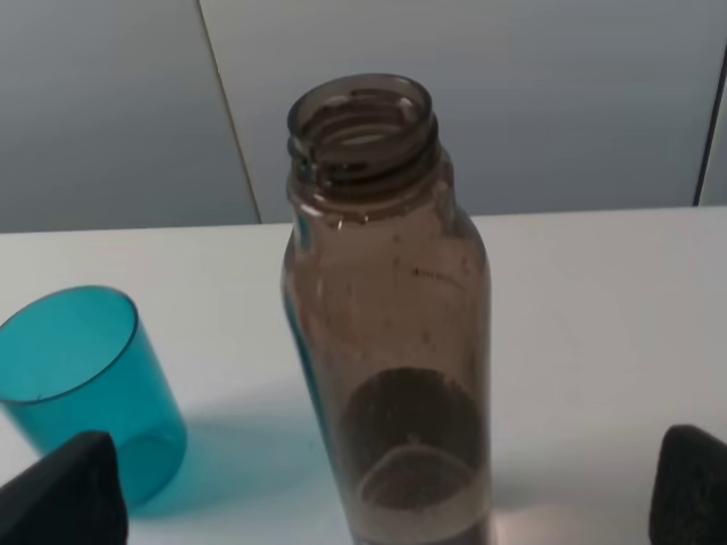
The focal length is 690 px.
**Question:** Need depth of the spot at pixel column 142, row 206 from the camera.
**Answer:** 674 millimeters

**Question:** Need depth of the spot at pixel column 550, row 342 from the camera.
**Answer:** 384 millimeters

**Question:** Need depth of the teal cup @ column 85, row 386 from the camera.
**Answer:** 274 millimeters

**Question:** Need depth of the spot at pixel column 568, row 338 from the camera.
**Answer:** 384 millimeters

**Question:** Need depth of the spot at pixel column 604, row 191 from the camera.
**Answer:** 602 millimeters

